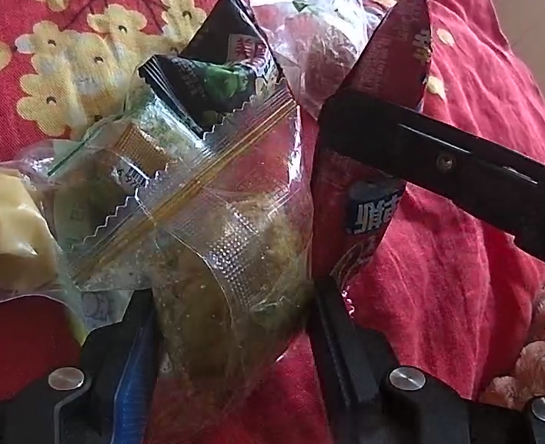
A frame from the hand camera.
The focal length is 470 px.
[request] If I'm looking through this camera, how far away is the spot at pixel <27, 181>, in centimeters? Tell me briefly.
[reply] Looking through the camera, the spot at pixel <27, 181> is about 11.8 cm away.
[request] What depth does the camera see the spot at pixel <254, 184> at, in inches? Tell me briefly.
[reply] In camera coordinates, the spot at pixel <254, 184> has a depth of 4.1 in.
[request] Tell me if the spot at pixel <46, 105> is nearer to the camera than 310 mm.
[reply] Yes.
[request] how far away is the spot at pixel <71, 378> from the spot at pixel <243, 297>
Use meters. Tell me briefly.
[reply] The distance from the spot at pixel <243, 297> to the spot at pixel <71, 378> is 0.038 m.
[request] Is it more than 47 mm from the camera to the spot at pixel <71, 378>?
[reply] Yes.
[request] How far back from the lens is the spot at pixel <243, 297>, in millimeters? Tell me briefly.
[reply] In camera coordinates, the spot at pixel <243, 297> has a depth of 98 mm.
